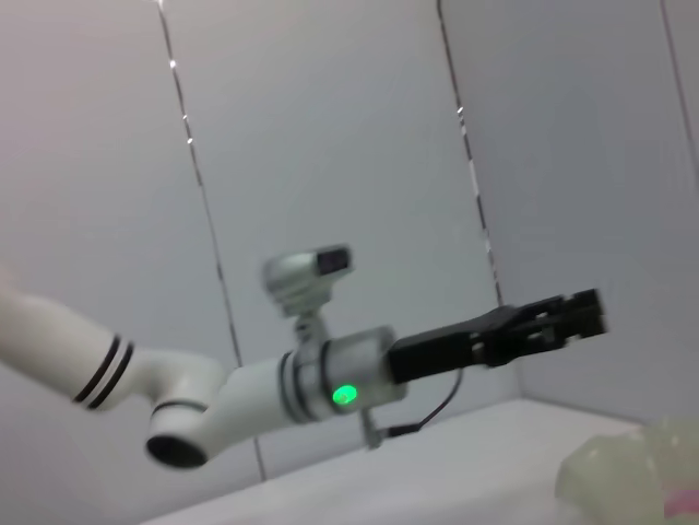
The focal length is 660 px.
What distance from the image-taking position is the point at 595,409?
84.7cm

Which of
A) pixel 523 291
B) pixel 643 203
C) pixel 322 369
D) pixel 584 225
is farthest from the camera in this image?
pixel 523 291

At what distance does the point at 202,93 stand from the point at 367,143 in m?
0.241

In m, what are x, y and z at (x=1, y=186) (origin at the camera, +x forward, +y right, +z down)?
(0.823, -0.438, -0.096)

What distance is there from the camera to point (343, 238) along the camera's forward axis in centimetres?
95.1

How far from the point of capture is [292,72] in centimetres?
93.9

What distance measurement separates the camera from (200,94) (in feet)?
2.954

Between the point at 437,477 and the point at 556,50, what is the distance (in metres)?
0.512

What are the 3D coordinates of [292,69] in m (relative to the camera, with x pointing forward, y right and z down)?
(0.939, -0.092, -0.275)

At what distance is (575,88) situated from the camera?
2.517ft

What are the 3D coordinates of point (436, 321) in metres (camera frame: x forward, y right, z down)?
(0.986, 0.119, 0.085)

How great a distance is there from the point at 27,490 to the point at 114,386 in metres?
0.360

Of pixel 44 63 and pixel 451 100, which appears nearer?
pixel 44 63

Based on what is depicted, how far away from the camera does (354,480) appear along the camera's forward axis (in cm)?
79.6

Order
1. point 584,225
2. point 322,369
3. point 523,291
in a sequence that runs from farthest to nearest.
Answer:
point 523,291 → point 584,225 → point 322,369

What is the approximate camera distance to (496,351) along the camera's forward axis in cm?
50.1

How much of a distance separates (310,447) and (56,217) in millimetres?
450

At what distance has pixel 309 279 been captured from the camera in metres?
0.531

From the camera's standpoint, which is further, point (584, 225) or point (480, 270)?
point (480, 270)

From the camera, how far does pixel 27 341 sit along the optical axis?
1.743ft

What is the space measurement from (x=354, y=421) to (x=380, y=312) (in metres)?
0.159

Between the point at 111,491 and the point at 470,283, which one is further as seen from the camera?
the point at 470,283

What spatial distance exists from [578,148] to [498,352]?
1.239 ft
